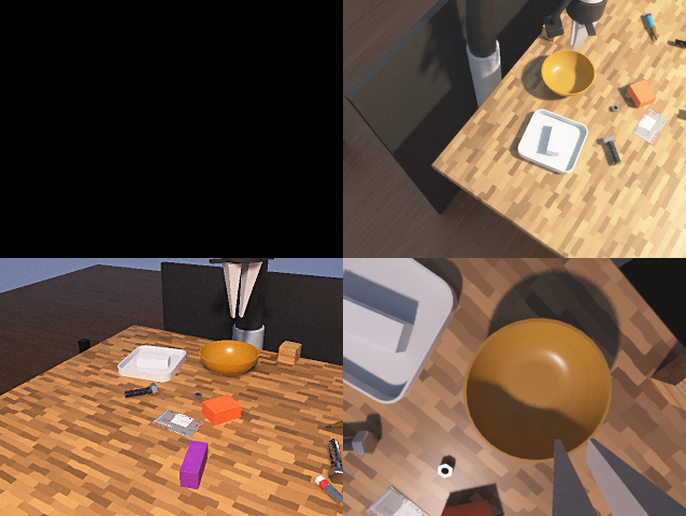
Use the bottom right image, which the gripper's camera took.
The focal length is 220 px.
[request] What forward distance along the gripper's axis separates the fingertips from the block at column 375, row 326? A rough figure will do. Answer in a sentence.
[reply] The remaining forward travel before the fingers are even with the block at column 375, row 326 is 11 cm.
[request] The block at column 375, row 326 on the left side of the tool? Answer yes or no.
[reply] yes
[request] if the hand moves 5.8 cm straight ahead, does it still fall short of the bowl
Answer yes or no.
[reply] yes
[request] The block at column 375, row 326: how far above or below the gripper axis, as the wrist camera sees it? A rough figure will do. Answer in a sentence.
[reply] According to the wrist camera, the block at column 375, row 326 sits relative to the claw's center line at 6 cm up.
